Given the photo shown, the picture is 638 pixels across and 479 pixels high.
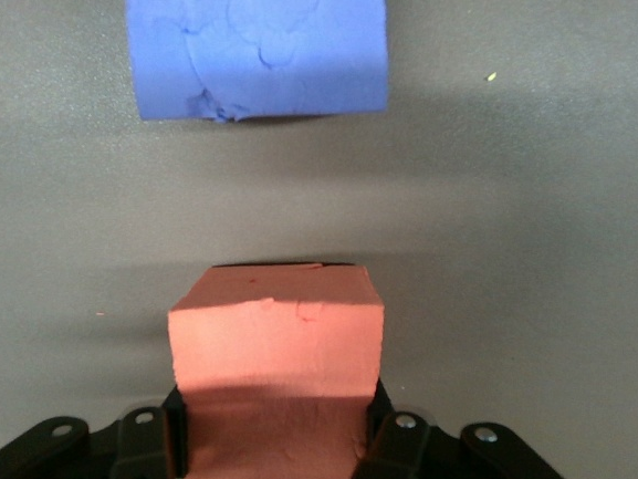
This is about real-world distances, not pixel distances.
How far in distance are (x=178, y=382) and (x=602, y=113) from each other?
18.1 centimetres

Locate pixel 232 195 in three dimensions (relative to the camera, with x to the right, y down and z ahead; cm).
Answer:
(-3.4, -1.7, 16.9)

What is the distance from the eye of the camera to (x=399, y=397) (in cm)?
20.0

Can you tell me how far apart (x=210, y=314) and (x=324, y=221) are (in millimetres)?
72

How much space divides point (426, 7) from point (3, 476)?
18.2 centimetres

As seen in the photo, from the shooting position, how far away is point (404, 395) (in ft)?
0.654

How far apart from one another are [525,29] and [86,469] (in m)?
0.195

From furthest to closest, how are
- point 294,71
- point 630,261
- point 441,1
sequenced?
point 630,261
point 441,1
point 294,71

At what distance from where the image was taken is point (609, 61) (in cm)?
16.2

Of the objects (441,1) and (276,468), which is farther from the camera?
(441,1)

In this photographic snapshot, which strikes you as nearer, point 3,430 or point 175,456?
point 175,456

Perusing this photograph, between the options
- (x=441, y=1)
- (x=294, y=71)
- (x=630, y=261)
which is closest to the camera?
(x=294, y=71)

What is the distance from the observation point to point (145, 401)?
19.2 centimetres

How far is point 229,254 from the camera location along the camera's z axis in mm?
175

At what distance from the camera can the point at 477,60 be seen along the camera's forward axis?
159 mm

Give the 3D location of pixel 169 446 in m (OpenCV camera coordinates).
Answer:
(-0.038, 0.052, 0.107)

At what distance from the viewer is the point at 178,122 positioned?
16.0 cm

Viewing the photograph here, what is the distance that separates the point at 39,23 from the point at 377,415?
174 millimetres

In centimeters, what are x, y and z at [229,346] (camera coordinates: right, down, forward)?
(-2.5, 2.9, 11.7)

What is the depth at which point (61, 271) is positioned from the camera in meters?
0.173

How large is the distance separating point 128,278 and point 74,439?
0.082 m

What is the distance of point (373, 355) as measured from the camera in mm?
120
